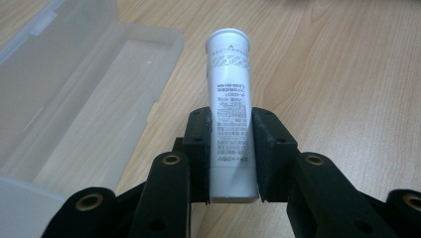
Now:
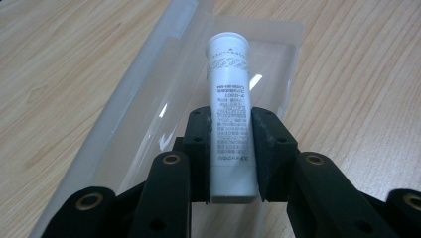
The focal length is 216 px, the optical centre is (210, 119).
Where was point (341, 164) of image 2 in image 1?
hidden
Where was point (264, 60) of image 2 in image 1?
[150, 54]
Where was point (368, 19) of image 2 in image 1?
[226, 20]
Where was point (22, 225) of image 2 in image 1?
out of view
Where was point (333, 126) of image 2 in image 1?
[190, 93]
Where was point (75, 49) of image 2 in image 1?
out of view
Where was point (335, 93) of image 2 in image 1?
[195, 72]
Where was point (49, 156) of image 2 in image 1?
out of view
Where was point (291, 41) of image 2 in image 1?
[171, 38]
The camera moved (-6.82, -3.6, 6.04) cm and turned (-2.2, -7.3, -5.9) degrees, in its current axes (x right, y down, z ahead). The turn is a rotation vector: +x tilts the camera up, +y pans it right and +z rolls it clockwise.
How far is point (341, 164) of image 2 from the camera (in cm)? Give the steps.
In image 1: hidden, so can't triangulate
Depth ≈ 12.6 cm
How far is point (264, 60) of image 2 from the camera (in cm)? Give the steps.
In image 1: (150, 54)
Lens distortion: small
Corrected for the turn = (150, 54) rotated by (2.2, 7.3, 5.9) degrees = (185, 42)
Parallax in x = 185 − 264 = -79 px
Pixels from centre = 185 − 210 = -25 px
Depth = (focal length × move right − pixels from centre × move ahead) ÷ parallax = (216 × (-6.82) − (-25) × 6.04) ÷ (-79) = (-1473.12 − (-151)) ÷ (-79) = -1322.12 ÷ (-79) = 16.7 cm
